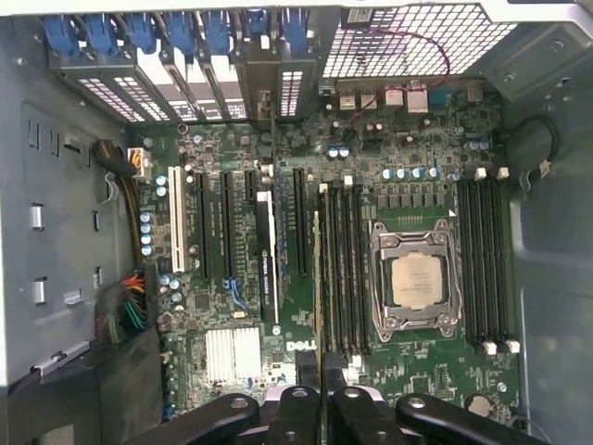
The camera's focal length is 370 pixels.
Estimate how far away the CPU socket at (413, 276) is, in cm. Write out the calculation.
Real size ~ 8.2 cm
Opposite edges: (410, 232), (418, 327)
Size in pixels = sqrt((418 - 410)**2 + (327 - 232)**2) = 95 px
Distance = focal length * real size / size in pixels = 370 * 8.2 / 95 = 31.9 cm
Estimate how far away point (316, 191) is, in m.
0.316
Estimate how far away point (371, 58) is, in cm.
25.3
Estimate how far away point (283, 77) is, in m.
0.228
